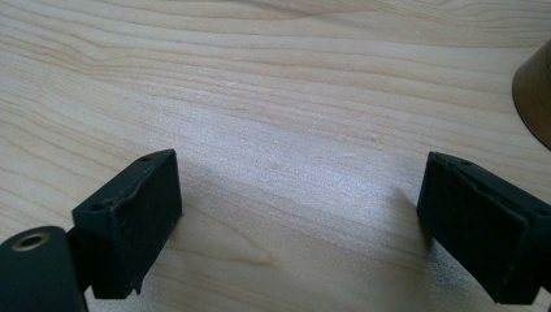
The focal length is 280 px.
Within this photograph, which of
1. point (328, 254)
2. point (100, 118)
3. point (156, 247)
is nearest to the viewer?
point (156, 247)

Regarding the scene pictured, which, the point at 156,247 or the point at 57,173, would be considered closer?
the point at 156,247

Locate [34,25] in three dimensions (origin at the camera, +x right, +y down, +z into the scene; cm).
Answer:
(-12.3, -6.7, 14.4)

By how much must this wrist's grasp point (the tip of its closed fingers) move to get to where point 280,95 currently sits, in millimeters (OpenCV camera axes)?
(-7, -33, 11)

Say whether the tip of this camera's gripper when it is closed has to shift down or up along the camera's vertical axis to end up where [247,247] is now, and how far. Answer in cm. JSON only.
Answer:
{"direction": "down", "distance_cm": 2.4}

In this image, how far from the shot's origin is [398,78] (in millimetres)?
127

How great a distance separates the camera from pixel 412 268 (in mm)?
92

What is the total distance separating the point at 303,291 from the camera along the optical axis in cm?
8.9

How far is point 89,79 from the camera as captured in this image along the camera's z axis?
0.420 feet

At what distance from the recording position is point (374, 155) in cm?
11.0

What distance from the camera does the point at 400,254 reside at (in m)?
0.09

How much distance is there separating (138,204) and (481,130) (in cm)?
12.8

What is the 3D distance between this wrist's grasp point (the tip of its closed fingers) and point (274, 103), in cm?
3.2

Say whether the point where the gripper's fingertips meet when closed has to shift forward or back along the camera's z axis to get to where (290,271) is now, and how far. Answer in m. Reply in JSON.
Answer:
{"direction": "back", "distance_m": 0.020}

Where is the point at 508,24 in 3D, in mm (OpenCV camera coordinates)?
(119, -67, 143)

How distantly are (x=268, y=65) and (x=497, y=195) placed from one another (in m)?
0.10

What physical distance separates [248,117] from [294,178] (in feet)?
0.11

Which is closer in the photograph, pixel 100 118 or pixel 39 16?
pixel 100 118

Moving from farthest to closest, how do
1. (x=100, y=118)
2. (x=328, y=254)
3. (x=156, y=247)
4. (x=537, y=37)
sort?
(x=537, y=37)
(x=100, y=118)
(x=328, y=254)
(x=156, y=247)

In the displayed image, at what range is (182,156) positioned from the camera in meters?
0.11

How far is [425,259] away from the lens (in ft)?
0.31

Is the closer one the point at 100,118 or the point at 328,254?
the point at 328,254

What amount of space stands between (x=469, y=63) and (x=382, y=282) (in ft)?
0.36

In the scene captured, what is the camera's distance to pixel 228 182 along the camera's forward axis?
0.347 ft

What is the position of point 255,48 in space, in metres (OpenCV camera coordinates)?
(-0.009, -0.051, 0.136)

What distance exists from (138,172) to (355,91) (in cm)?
9.4

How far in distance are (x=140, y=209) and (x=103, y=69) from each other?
98 mm
